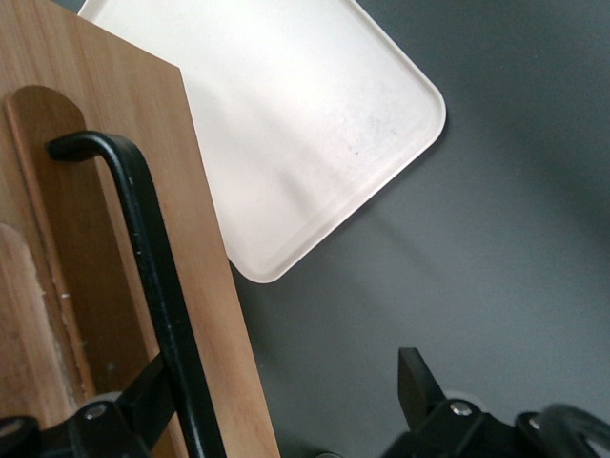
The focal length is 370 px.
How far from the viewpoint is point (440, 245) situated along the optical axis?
0.350 metres

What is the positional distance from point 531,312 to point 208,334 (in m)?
0.296

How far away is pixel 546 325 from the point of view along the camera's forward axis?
333 millimetres

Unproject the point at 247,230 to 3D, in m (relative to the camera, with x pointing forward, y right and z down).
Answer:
(0.405, -0.068, 0.001)

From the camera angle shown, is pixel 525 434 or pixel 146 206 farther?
pixel 146 206

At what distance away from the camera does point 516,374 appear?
34.6cm

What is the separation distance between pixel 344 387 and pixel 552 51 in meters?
0.374

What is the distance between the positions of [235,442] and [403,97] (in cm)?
30.5

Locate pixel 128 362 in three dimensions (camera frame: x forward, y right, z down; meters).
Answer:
(0.145, -0.072, 0.053)

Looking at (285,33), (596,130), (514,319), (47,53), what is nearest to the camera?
(47,53)

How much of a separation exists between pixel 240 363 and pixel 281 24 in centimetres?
31.9

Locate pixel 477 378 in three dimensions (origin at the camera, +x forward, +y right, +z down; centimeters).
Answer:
(35.7, 16.4, 14.6)

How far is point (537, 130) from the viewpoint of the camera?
1.033 ft

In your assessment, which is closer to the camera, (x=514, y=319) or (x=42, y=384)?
(x=42, y=384)

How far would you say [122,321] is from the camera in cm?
14.6

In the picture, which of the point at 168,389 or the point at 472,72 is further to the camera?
the point at 472,72

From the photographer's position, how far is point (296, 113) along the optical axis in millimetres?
371

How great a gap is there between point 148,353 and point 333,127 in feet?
0.898

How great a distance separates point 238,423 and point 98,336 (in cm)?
9.8

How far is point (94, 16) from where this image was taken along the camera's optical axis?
1.384ft

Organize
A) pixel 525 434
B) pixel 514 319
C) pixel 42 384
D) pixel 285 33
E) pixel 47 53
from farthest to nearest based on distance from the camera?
pixel 285 33 > pixel 514 319 > pixel 47 53 > pixel 42 384 > pixel 525 434

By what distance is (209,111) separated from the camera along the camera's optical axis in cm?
39.8

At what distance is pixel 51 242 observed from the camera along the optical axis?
0.125m
